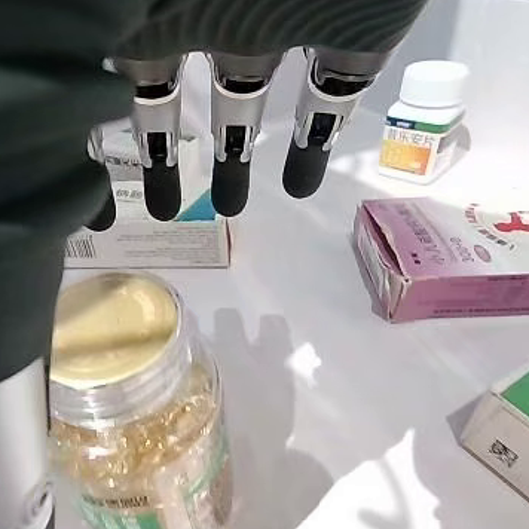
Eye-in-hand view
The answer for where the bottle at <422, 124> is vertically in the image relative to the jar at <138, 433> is up.
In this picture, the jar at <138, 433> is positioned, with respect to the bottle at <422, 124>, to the left.
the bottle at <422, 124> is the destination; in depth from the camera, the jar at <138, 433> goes farther
